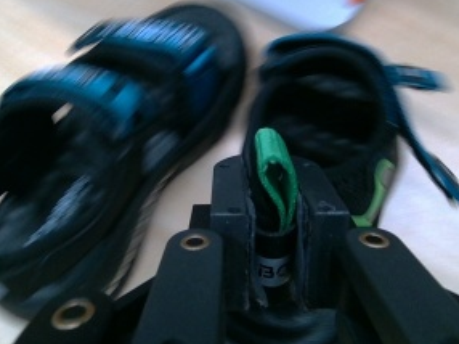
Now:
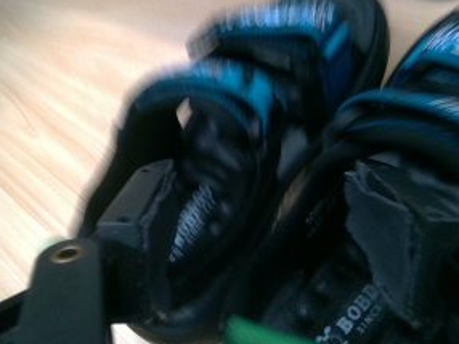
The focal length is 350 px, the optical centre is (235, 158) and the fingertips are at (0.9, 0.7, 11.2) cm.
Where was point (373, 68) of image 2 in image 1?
[235, 86]
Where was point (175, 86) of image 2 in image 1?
[42, 87]
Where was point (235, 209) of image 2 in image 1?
[102, 198]
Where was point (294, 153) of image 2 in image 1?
[164, 152]
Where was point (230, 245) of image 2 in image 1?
[92, 228]
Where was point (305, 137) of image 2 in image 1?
[177, 139]
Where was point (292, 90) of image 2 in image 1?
[164, 98]
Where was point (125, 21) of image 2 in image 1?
out of view
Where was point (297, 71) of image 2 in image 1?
[162, 83]
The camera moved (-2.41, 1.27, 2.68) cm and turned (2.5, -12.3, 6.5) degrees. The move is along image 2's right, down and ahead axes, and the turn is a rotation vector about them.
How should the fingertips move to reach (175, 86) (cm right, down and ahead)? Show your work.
Match in image 1: (42, 87)
Lens distortion: small
Without the rotation = (42, 87) rotated by (-2.5, 12.3, -6.5) degrees = (126, 124)
Parallax in x = 126 - 175 = -49 px
Pixels from centre = 126 - 235 = -109 px
Depth = (focal length * move right - pixels from centre * move ahead) / parallax = (350 * (-2.41) - (-109) * 2.68) / (-49) = (-843.5 - (-292.12)) / (-49) = -551.38 / (-49) = 11.3 cm
Right of the camera = (x - centre x) * depth / focal length = (175 - 235) * 11.3 / 350 = -1.9 cm
Down from the camera = (y - centre y) * depth / focal length = (86 - 158) * 11.3 / 350 = -2.3 cm
From the fingertips = (right, down, depth) - fingertips = (-1.9, -2.3, 11.3) - (0.9, 0.7, 11.2) = (-2.8, -3.0, 0.1) cm
Between the fingers? no
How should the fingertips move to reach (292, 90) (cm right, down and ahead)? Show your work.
Match in image 1: (164, 98)
Lens distortion: small
Without the rotation = (164, 98) rotated by (-2.5, 12.3, -6.5) degrees = (235, 119)
Parallax in x = 235 - 292 = -57 px
Pixels from centre = 235 - 235 = 0 px
Depth = (focal length * move right - pixels from centre * move ahead) / parallax = (350 * (-2.41) - 0 * 2.68) / (-57) = (-843.5 - 0) / (-57) = -843.5 / (-57) = 14.8 cm
Right of the camera = (x - centre x) * depth / focal length = (292 - 235) * 14.8 / 350 = 2.4 cm
Down from the camera = (y - centre y) * depth / focal length = (90 - 158) * 14.8 / 350 = -2.9 cm
From the fingertips = (right, down, depth) - fingertips = (2.4, -2.9, 14.8) - (0.9, 0.7, 11.2) = (1.5, -3.6, 3.6) cm
Between the fingers? no
